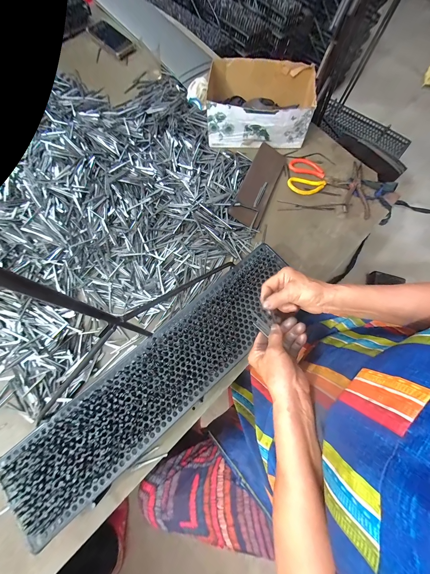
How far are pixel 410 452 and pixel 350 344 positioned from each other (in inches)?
7.82

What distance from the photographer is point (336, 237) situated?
54.8 centimetres

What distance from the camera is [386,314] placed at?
326 mm

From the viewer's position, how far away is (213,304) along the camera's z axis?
16.57 inches

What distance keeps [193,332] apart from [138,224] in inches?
12.44

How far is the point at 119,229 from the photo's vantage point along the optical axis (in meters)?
0.539

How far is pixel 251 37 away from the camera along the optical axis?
0.899m

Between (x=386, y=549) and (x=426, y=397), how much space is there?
118 mm

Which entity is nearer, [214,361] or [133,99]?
[214,361]

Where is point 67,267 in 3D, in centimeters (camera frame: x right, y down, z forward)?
(-34.2, -4.4, 49.6)

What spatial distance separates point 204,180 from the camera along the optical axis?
57.1cm

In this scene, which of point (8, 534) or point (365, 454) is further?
point (8, 534)

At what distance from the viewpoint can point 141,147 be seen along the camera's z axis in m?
0.637

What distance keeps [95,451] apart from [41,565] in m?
0.219

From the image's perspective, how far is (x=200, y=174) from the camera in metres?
0.584

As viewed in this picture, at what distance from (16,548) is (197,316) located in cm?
49.0

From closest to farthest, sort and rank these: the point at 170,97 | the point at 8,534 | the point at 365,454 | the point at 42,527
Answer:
the point at 365,454, the point at 42,527, the point at 8,534, the point at 170,97

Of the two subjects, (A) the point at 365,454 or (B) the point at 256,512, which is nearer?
(A) the point at 365,454

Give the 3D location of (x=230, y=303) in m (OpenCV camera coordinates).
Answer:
(0.030, 0.034, 0.423)

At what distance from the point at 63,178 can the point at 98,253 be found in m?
0.231

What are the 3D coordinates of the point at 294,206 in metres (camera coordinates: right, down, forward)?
(0.213, -0.215, 0.571)

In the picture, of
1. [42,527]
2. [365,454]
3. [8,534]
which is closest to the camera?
[365,454]

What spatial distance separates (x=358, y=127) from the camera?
2.578 feet
